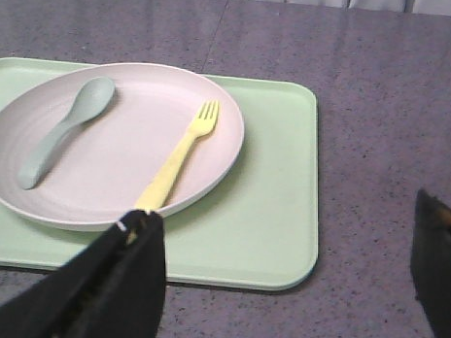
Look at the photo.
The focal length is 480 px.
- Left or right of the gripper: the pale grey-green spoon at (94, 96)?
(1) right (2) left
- 2
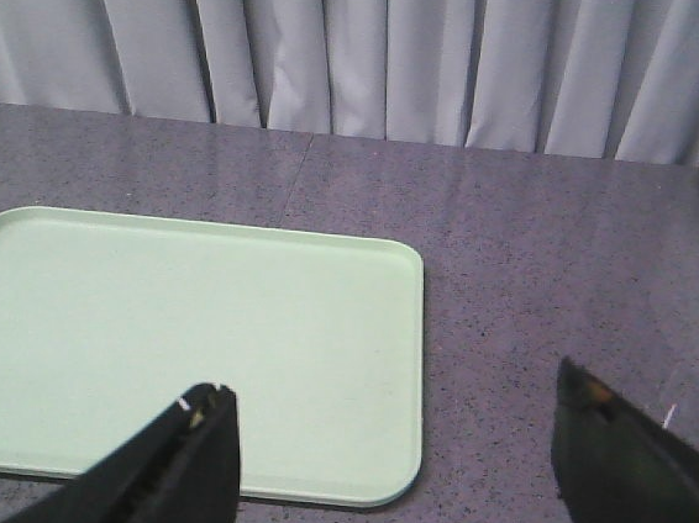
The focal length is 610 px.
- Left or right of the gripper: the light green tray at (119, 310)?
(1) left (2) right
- 1
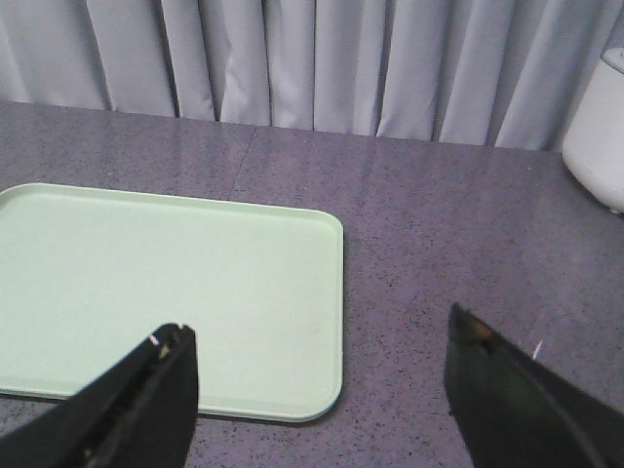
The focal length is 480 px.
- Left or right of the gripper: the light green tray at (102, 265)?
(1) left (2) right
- 1
